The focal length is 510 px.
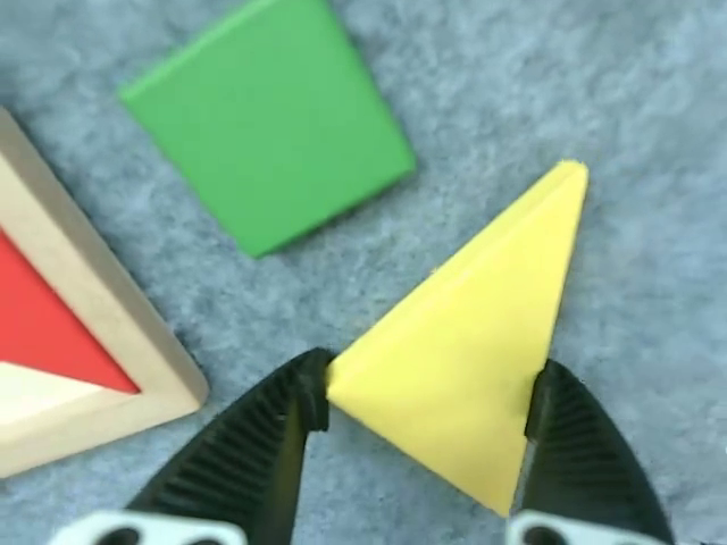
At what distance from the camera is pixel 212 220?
0.10m

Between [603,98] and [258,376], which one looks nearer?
[603,98]

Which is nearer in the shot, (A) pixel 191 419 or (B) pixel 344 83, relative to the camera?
(B) pixel 344 83

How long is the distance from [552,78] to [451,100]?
0.02 metres

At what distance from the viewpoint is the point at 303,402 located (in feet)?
0.34

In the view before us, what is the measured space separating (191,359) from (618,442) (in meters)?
0.09

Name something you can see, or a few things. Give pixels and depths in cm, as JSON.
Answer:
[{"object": "green square", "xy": [267, 120], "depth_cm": 8.2}, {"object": "yellow triangle", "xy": [466, 365], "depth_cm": 10.7}]

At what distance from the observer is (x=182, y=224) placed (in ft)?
0.33

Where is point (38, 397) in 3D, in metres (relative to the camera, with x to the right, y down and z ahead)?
(-0.079, 0.029, 0.120)

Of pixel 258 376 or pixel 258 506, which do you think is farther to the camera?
pixel 258 376

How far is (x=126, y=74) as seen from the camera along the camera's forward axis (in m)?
0.09

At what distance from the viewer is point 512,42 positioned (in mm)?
87

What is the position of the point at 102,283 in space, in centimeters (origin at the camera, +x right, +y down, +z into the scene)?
(-5.2, 0.2, 9.8)

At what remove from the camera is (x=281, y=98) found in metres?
0.08

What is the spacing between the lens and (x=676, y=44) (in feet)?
0.29

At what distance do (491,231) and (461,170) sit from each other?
0.01 m

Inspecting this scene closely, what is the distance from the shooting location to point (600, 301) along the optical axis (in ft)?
0.38
